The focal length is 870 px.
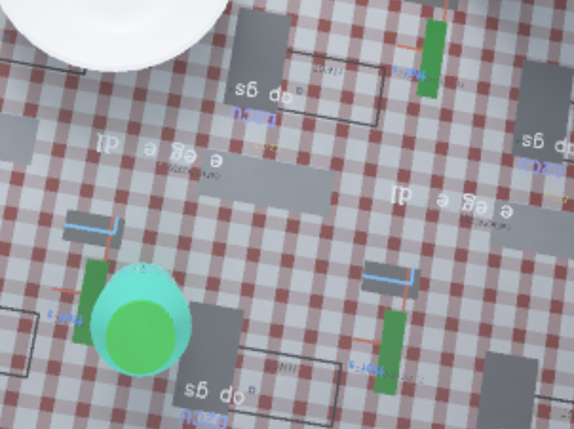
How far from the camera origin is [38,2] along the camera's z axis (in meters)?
0.501

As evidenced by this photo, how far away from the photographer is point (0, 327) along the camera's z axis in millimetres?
509

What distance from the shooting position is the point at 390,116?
21.58 inches

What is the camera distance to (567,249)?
0.565m

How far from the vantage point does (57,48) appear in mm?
489

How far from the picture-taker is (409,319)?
1.800 ft

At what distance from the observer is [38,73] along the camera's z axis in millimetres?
513

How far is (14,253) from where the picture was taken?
510mm
